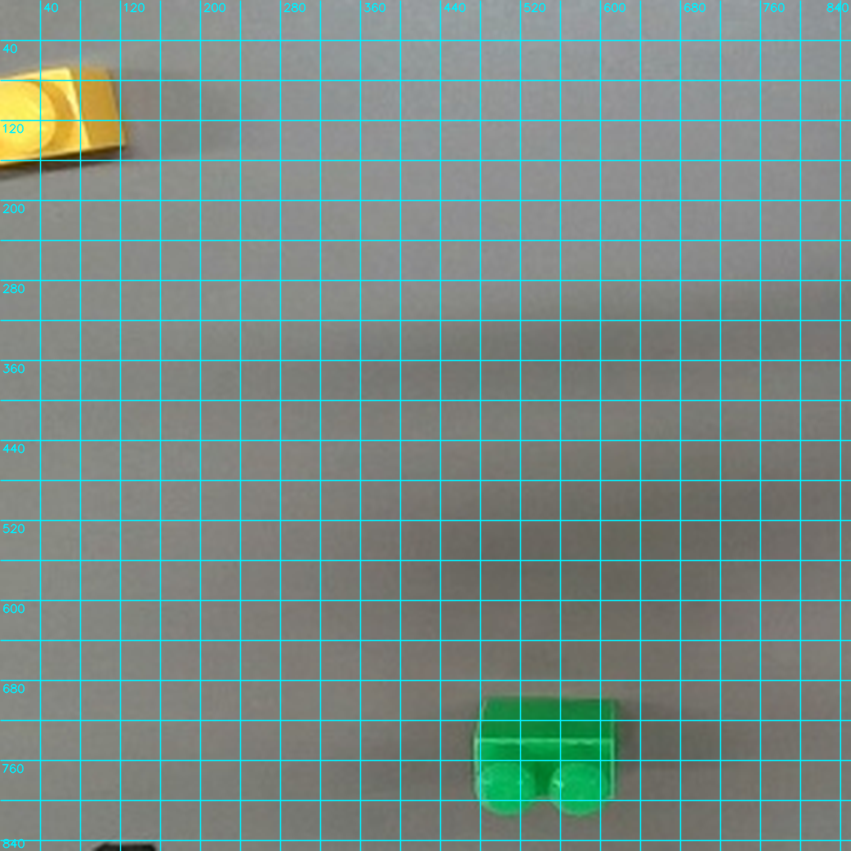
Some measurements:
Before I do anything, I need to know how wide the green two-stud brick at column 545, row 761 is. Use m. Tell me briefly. Something like 0.064 meters.
